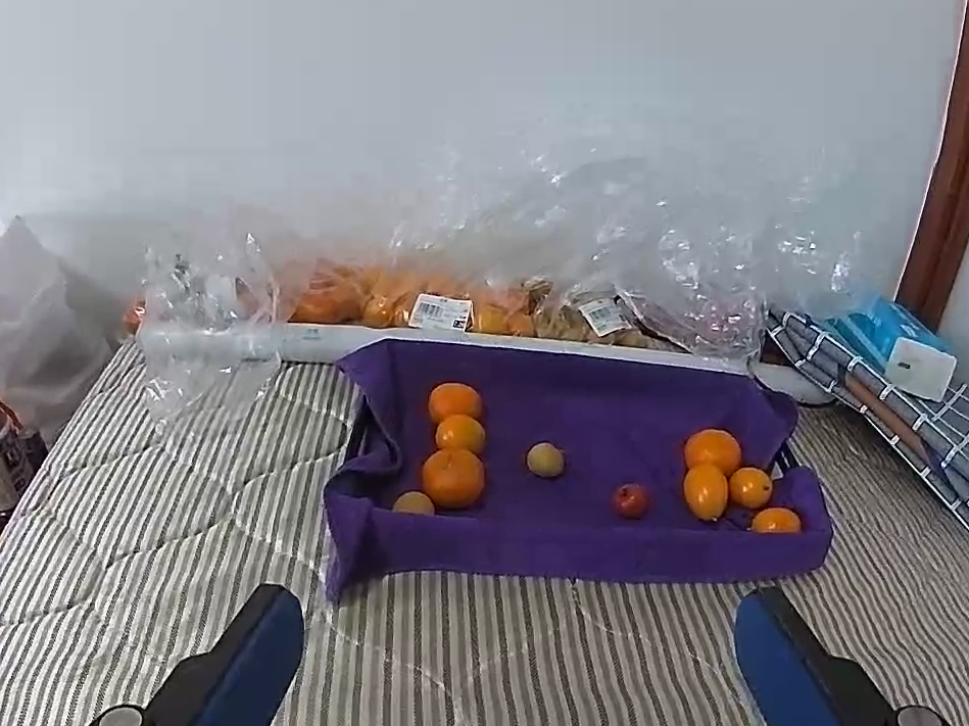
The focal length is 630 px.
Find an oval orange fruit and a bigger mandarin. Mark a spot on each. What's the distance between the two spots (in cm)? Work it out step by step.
Oval orange fruit: pixel (714, 445), depth ≈ 44.8 cm
Bigger mandarin: pixel (453, 473), depth ≈ 39.9 cm
Difference in the image plane ≈ 18.6 cm
Depth difference = 44.8 - 39.9 = 4.9 cm
Straight-line distance = sqrt(difference in the image plane^2 + depth difference^2) = sqrt(18.6^2 + 4.9^2) = 19.2 cm
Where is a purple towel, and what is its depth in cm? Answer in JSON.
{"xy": [618, 418], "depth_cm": 50.9}
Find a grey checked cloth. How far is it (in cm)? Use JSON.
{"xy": [952, 445], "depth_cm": 46.0}
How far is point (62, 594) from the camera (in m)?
0.303
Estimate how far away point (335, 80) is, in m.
0.542
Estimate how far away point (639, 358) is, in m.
0.554
